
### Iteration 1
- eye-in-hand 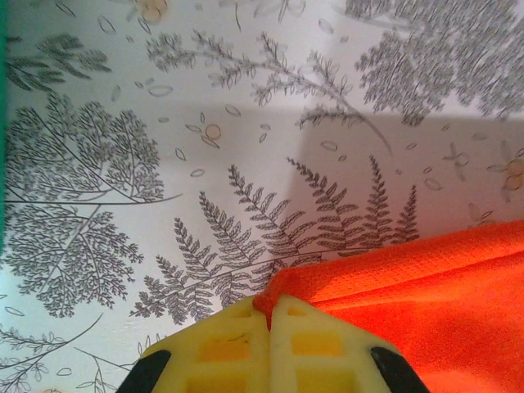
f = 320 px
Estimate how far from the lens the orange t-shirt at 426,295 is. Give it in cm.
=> 15.4 centimetres
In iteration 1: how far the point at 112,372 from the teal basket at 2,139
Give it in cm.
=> 12.5 centimetres
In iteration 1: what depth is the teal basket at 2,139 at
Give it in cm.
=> 14.7 centimetres

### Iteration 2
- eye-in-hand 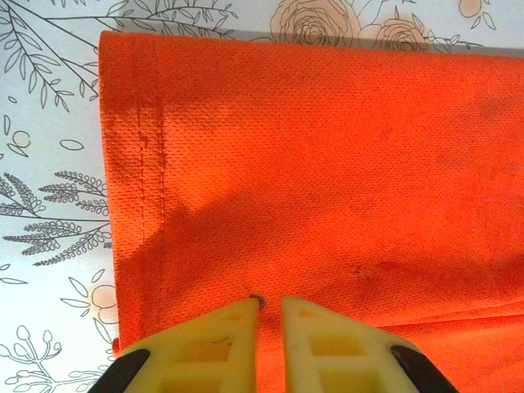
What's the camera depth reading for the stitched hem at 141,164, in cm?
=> 10.5 centimetres
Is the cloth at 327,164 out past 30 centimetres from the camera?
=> No
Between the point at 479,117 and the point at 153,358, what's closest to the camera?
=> The point at 153,358
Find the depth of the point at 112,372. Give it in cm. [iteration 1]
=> 16.1 centimetres
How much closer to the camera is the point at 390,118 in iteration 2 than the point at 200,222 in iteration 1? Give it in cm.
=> 2.5 centimetres
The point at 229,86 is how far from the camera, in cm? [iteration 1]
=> 15.7 centimetres
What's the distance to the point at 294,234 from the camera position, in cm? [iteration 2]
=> 13.2 centimetres
